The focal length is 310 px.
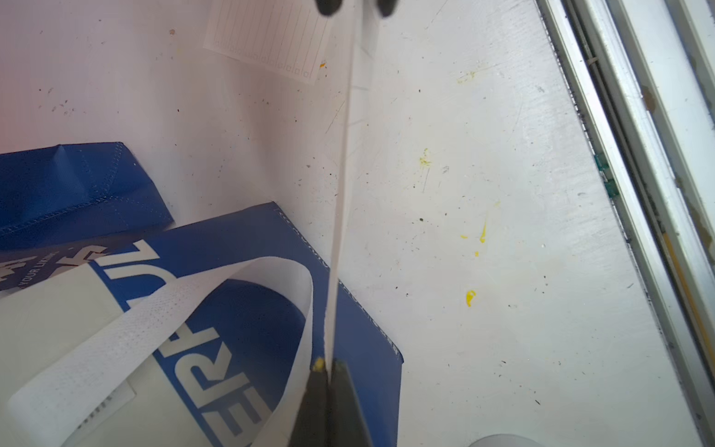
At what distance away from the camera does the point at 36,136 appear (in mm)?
389

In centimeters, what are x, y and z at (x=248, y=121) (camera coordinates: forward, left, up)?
(31.2, 11.7, 10.3)

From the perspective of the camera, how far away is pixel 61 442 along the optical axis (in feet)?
0.362

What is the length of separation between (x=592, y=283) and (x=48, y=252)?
0.448 metres

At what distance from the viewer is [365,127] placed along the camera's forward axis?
28.7cm

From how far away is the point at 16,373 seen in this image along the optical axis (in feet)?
0.362

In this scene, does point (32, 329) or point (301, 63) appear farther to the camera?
point (301, 63)

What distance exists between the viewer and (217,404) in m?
0.146

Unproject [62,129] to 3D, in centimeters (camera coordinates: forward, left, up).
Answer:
(37.5, 40.5, 12.1)

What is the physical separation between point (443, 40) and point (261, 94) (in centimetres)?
17.9

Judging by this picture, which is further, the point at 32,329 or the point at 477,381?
the point at 477,381

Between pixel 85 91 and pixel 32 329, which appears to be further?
pixel 85 91

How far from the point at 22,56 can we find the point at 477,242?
63.2cm

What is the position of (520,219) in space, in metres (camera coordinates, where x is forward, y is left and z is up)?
(0.272, -0.133, 0.004)

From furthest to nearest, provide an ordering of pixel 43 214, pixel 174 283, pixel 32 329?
pixel 43 214 > pixel 174 283 > pixel 32 329

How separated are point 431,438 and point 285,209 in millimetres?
251

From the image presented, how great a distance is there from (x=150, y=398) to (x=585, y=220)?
308mm

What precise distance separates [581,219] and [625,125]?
7.1 centimetres

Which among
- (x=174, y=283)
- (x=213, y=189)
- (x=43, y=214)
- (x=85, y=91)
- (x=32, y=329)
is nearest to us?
(x=32, y=329)

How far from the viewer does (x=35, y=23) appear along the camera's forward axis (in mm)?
362

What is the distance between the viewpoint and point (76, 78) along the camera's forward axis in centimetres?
35.9

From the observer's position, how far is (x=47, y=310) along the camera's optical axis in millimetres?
123

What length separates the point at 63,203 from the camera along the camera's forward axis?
25.1cm
